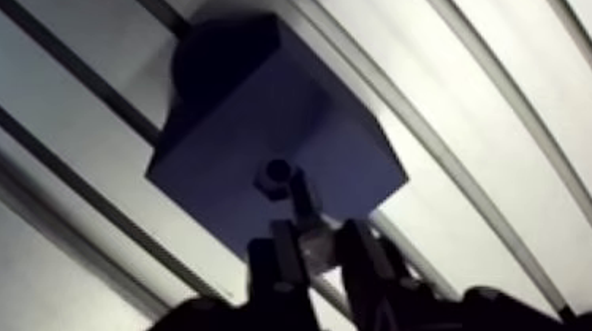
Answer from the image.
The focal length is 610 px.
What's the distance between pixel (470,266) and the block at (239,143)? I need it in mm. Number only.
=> 183
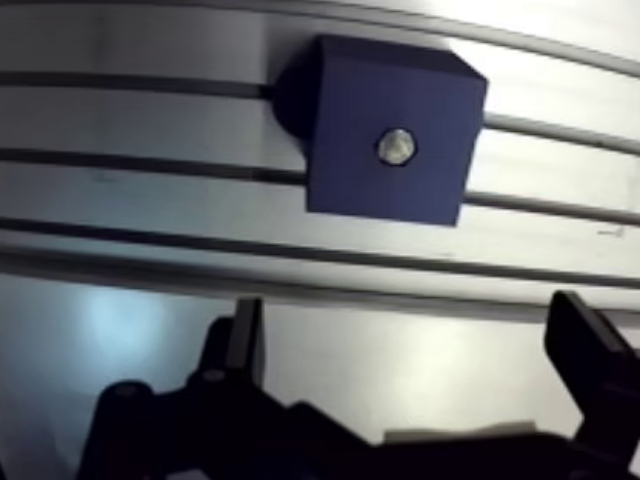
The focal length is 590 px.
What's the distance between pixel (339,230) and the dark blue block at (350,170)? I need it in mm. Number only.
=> 98
